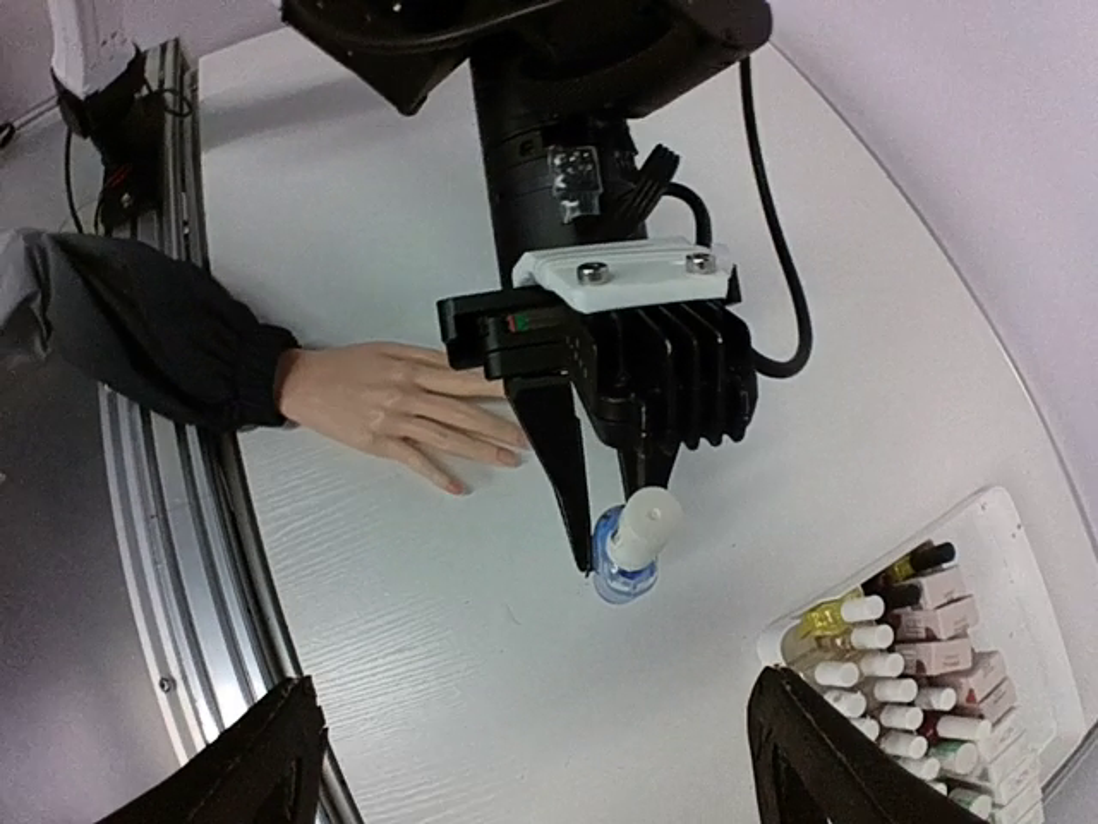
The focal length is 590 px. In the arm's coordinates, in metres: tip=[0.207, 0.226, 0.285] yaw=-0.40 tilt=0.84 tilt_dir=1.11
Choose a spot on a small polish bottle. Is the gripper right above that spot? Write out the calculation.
Small polish bottle: at (635, 531)
Spot straight below the gripper: (503, 656)
Offset right in the picture ≈ 0.033 m
Offset up in the picture ≈ 0.042 m
Picture right, in the arm's axes = (cos(yaw), sin(yaw)) = (cos(-0.40), sin(-0.40)) = (0.921, -0.389)
Picture up, in the arm's axes = (-sin(yaw), cos(yaw)) = (0.389, 0.921)
Move = offset right · picture right + offset up · picture up = 0.033 · (0.921, -0.389) + 0.042 · (0.389, 0.921) = (0.047, 0.026) m
Goal = tip + move = (0.207, 0.226) + (0.047, 0.026) = (0.254, 0.252) m
Length of the move = √(0.047² + 0.026²) = 0.054 m
Lined up (within 0.02 m)? 0.054 ≥ 0.02, so no
